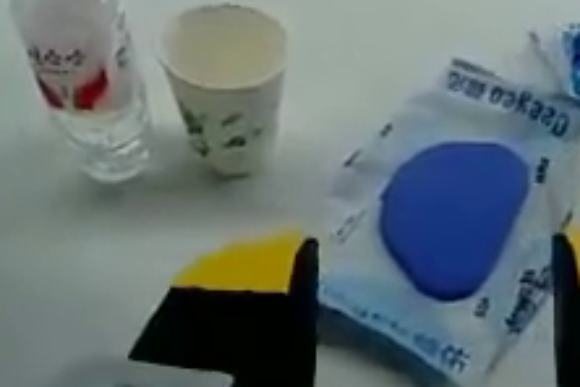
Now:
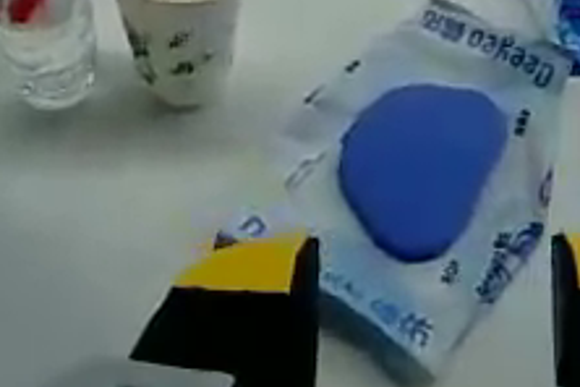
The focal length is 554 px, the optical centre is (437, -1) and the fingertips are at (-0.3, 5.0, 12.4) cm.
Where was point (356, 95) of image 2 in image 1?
[391, 156]
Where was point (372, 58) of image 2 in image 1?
[403, 121]
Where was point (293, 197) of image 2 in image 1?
[341, 250]
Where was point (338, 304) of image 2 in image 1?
[384, 339]
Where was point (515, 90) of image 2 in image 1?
[535, 141]
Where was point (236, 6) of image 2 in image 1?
[280, 85]
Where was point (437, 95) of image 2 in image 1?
[464, 150]
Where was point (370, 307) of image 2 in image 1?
[414, 341]
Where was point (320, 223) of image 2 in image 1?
[365, 271]
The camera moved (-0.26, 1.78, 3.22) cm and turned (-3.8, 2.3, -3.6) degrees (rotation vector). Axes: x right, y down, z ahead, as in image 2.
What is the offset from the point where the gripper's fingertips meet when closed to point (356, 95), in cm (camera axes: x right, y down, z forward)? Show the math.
In image 1: (391, 156)
Lens distortion: too large to triangulate
Estimated depth ~ 28.2 cm
Right of the camera = (x - centre x) * depth / focal length = (356 - 437) * 28.2 / 554 = -4.1 cm
Down from the camera = (y - centre y) * depth / focal length = (95 - (-1)) * 28.2 / 554 = 4.9 cm
Offset = (right, down, depth) - fingertips = (-4.1, 4.9, 28.2) - (-0.3, 5.0, 12.4) = (-3.8, -0.1, 15.8) cm
Between the fingers? no
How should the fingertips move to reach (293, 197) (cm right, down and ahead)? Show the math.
In image 1: (341, 250)
Lens distortion: too large to triangulate
Estimated depth ~ 22.5 cm
Right of the camera ~ -6.3 cm
Down from the camera ~ 8.7 cm
Offset = (right, down, depth) - fingertips = (-6.3, 8.7, 22.5) - (-0.3, 5.0, 12.4) = (-6.0, 3.7, 10.1) cm
Between the fingers? no
